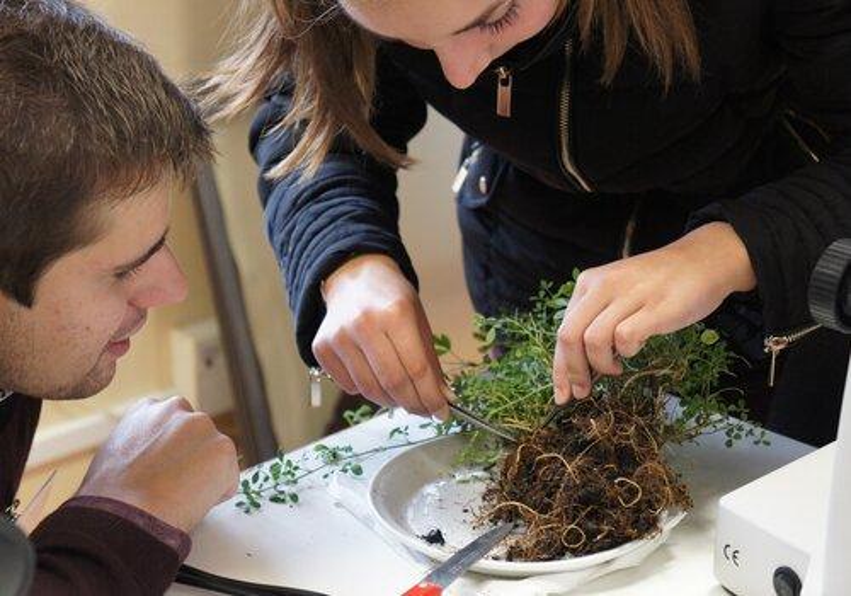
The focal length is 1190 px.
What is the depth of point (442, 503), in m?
1.035
